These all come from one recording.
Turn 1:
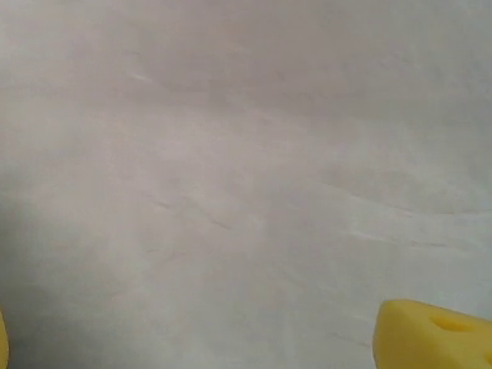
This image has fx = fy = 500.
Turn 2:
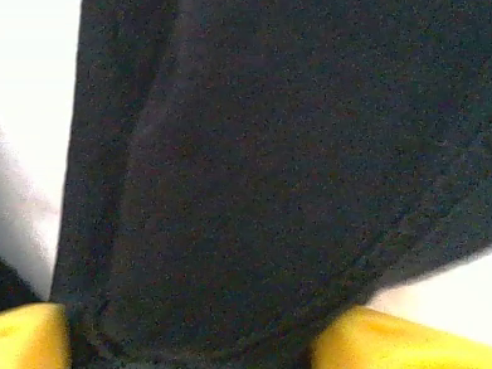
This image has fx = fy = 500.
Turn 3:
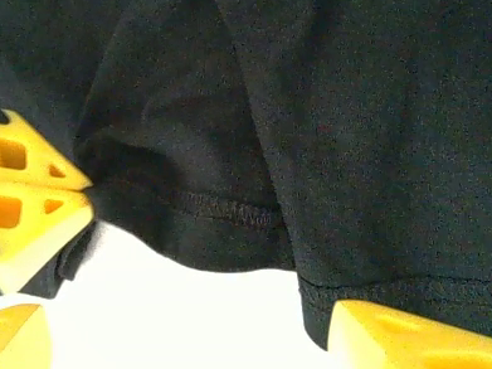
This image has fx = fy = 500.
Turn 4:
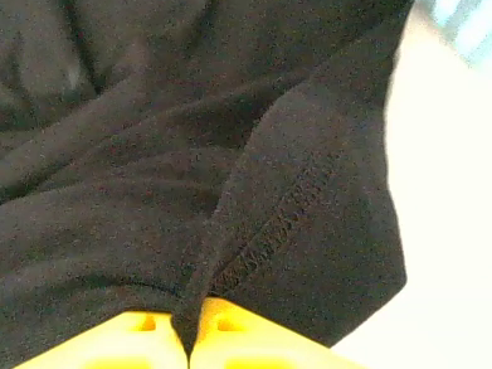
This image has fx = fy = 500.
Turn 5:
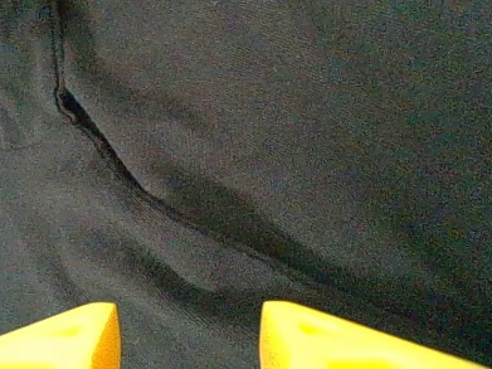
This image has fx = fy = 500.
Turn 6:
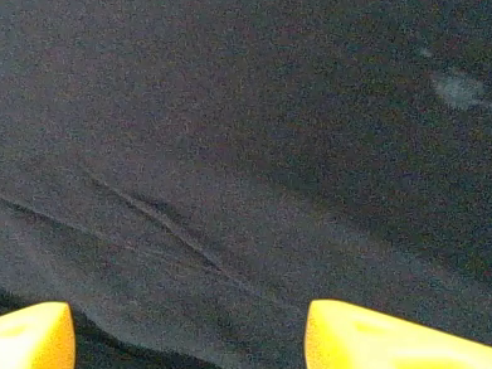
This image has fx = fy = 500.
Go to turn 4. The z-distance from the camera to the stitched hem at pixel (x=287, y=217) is 14.7 centimeters.
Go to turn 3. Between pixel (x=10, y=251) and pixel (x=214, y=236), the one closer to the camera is pixel (x=10, y=251).
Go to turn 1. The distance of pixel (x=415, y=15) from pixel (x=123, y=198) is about 11.3 centimeters.
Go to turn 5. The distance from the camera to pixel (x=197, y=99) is 15.3 centimeters.
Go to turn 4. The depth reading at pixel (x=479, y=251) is 22.0 centimeters.
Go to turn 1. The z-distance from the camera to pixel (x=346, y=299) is 16.2 centimeters.
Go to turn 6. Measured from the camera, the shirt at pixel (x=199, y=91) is 12.7 centimeters away.
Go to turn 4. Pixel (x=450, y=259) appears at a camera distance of 22.1 centimeters.
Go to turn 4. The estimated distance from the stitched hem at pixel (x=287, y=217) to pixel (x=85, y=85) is 13.6 centimeters.
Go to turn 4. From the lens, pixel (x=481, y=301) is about 21.9 centimeters away.
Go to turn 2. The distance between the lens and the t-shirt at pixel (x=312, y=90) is 9.3 centimeters.
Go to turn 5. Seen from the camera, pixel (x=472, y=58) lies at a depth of 10.5 centimeters.
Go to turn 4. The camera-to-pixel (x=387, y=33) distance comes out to 22.1 centimeters.
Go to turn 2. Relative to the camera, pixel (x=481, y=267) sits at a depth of 10.3 centimeters.
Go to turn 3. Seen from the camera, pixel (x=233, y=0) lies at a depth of 14.2 centimeters.
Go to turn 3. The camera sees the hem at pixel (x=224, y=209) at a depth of 16.3 centimeters.
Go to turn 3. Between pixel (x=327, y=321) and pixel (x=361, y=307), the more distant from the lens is pixel (x=327, y=321).
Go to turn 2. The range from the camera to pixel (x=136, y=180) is 10.2 centimeters.
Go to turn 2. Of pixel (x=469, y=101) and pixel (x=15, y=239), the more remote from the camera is pixel (x=15, y=239).
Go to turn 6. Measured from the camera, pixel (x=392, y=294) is 12.6 centimeters away.
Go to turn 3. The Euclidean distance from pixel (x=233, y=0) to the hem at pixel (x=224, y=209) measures 6.6 centimeters.
